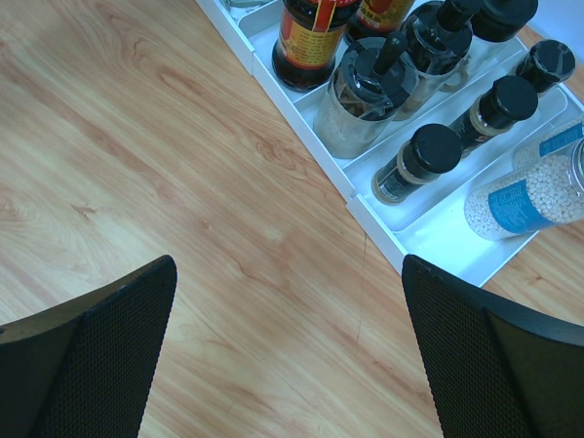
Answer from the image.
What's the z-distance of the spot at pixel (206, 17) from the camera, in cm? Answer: approx. 41.1cm
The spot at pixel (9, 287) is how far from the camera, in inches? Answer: approx. 12.9in
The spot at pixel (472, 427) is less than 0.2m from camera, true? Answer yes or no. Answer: yes
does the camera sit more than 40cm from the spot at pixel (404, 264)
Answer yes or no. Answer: no
